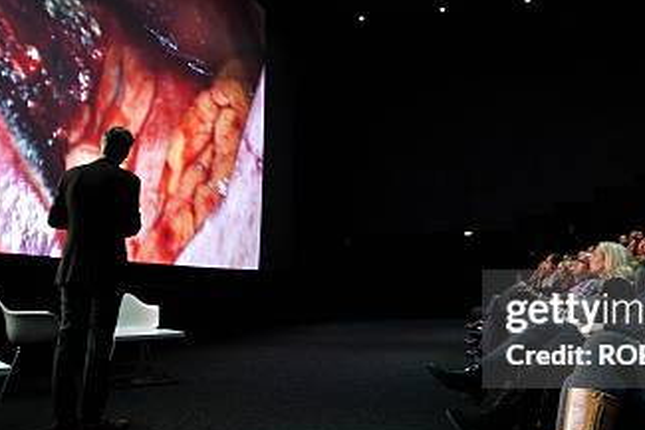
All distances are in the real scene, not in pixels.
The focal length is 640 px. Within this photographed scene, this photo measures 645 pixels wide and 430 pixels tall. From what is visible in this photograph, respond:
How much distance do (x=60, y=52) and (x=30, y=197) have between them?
100 cm

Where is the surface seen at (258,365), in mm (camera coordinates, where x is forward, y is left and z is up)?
(5348, 506, -1229)

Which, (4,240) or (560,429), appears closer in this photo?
(560,429)

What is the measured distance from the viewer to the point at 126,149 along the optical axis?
3.11 metres

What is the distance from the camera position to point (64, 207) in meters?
3.08

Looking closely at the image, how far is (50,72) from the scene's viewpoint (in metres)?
4.34

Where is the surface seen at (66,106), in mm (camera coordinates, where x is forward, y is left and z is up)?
(4475, 1720, 744)

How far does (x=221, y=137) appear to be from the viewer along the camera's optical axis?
265 inches

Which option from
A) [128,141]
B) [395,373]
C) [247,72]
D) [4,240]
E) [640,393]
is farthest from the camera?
[247,72]

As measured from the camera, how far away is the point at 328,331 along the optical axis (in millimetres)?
8568

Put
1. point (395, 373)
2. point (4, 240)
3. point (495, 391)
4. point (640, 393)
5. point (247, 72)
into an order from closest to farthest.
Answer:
point (640, 393), point (495, 391), point (4, 240), point (395, 373), point (247, 72)

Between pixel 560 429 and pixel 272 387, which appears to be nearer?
pixel 560 429

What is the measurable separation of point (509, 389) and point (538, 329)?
0.74 meters

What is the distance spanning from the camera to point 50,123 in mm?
4330

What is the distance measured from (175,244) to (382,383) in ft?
7.84

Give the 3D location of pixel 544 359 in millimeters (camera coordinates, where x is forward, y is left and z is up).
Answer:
(2542, -899, -583)

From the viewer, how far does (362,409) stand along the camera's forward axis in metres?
3.59

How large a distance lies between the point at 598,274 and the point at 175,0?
4.61 meters

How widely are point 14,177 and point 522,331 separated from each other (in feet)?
10.2

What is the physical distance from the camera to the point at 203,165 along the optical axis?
20.7 feet

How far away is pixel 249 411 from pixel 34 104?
2348 mm

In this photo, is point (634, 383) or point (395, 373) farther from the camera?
point (395, 373)

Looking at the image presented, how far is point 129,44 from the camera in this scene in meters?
5.21
